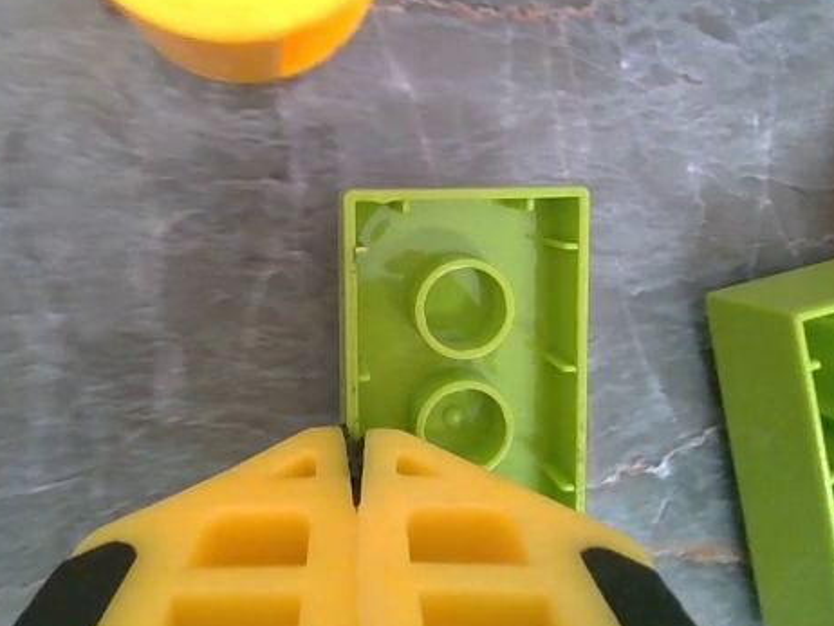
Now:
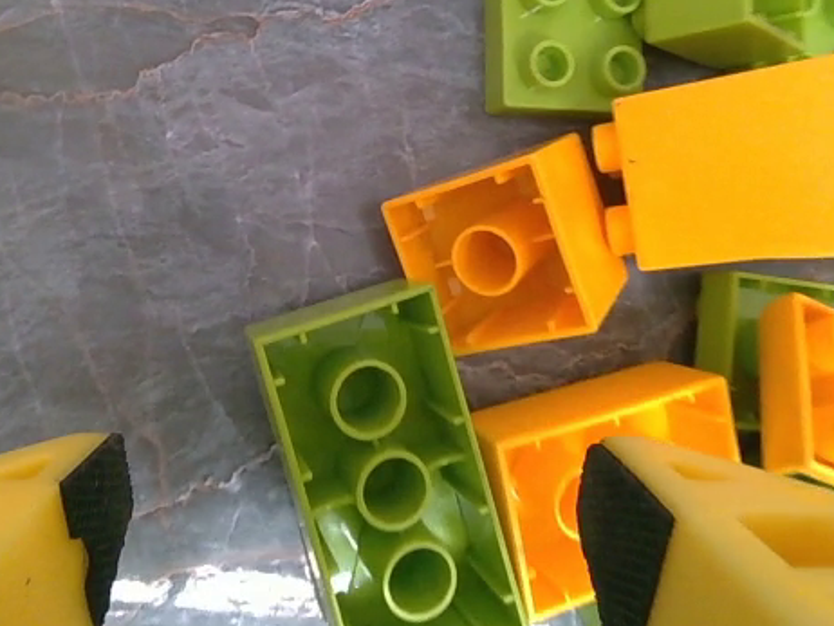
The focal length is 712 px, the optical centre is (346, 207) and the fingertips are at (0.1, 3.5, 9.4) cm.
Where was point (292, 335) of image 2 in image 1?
[833, 312]
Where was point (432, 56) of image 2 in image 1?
out of view
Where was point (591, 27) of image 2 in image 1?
out of view
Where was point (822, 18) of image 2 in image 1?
out of view
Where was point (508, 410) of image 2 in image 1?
out of view
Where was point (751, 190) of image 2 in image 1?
out of view
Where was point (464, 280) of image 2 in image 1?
out of view
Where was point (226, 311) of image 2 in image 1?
[671, 273]
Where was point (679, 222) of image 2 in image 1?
out of view
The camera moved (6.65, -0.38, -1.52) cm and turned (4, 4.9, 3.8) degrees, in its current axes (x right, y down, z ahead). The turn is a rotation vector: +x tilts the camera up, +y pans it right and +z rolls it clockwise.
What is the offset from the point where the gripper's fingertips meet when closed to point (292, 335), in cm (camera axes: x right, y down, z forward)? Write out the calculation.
Match in image 1: (833, 312)
Lens distortion: small
Without the rotation = (833, 312) rotated by (-4, -4.9, -3.8) degrees = (760, 327)
Disparity in x = 760 - 292 = 468 px
Pixels from centre = 760 - 346 = 414 px
Depth = (focal length × move right - pixels from centre × move ahead) / disparity = (712 × 6.65 - 414 × (-1.52)) / 468 = (4734.8 - (-629.28)) / 468 = 5364.08 / 468 = 11.5 cm
Right of the camera = (x - centre x) × depth / focal length = (292 - 346) × 11.5 / 712 = -0.9 cm
Down from the camera = (y - centre y) × depth / focal length = (335 - 207) × 11.5 / 712 = 2.1 cm
Offset = (right, down, depth) - fingertips = (-0.9, 2.1, 11.5) - (0.1, 3.5, 9.4) = (-1.0, -1.4, 2.1) cm
If I closed now, would that point be between the fingertips? no
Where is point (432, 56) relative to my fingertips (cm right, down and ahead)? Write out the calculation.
Match in image 1: out of view, so can't triangulate
Depth ≈ 14.7 cm
Right of the camera = (x - centre x) × depth / focal length = (432 - 346) × 14.7 / 712 = 1.8 cm
Down from the camera = (y - centre y) × depth / focal length = (56 - 207) × 14.7 / 712 = -3.1 cm
Offset = (right, down, depth) - fingertips = (1.8, -3.1, 14.7) - (0.1, 3.5, 9.4) = (1.7, -6.6, 5.3) cm
If I closed now, would that point be between the fingertips? no
